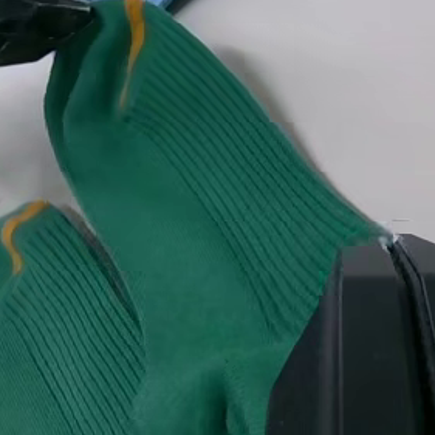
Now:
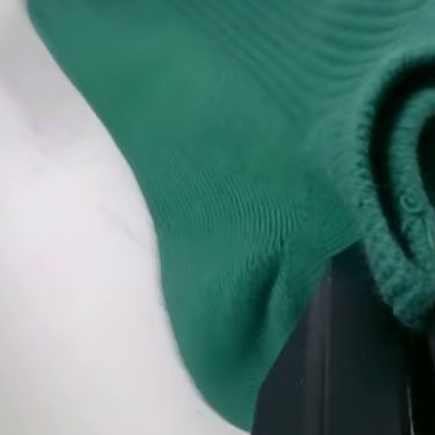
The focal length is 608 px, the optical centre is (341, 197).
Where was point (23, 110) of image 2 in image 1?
out of view
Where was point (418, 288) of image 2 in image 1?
moved
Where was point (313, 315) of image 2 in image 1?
on the gripper
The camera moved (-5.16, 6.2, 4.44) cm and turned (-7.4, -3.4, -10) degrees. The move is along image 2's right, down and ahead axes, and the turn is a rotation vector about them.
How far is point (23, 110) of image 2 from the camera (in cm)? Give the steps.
Same point in image 1: out of view, so can't triangulate
Depth: about 21.7 cm
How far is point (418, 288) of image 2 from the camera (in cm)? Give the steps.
Same point in image 1: it moved, so can't triangulate
Depth: about 6.8 cm
